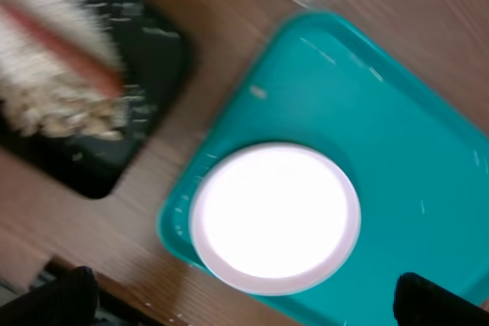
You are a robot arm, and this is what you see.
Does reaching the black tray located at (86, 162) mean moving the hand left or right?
left

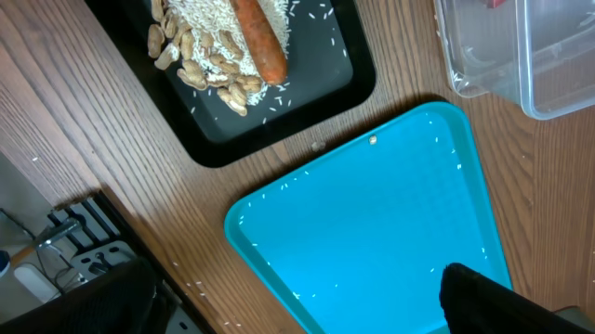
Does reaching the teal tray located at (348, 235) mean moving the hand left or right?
right

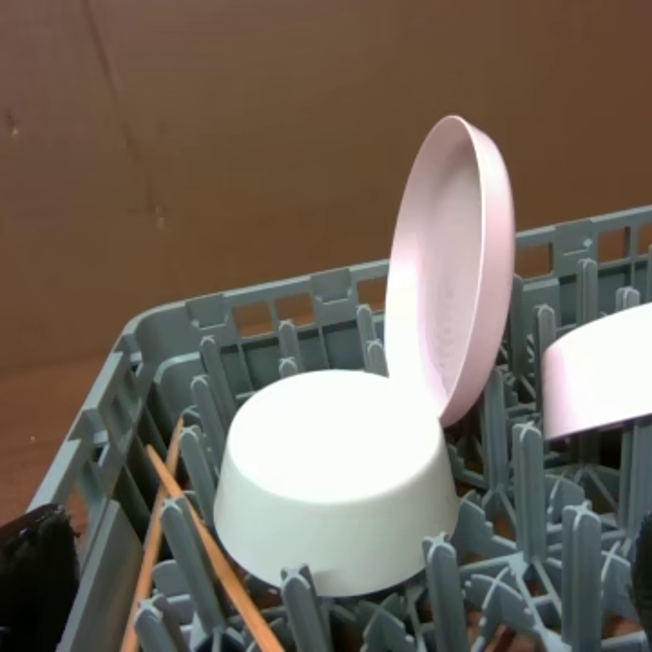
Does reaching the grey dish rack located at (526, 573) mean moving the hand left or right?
right

